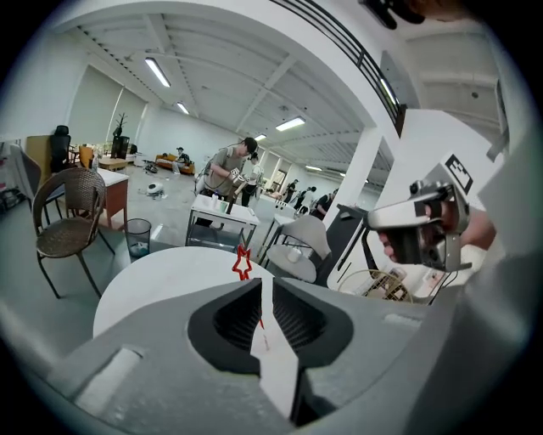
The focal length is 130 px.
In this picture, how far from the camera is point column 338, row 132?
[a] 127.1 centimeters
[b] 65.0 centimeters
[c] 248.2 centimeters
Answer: c
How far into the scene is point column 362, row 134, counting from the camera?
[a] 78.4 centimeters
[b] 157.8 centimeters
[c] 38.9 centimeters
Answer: b
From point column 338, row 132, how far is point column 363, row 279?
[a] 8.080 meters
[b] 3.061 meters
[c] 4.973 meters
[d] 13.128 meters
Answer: b
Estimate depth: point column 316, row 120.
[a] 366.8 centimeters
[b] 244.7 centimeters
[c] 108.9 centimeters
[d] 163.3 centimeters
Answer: b
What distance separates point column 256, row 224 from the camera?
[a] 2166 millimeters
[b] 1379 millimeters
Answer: b
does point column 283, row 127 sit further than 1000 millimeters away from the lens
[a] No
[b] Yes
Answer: b
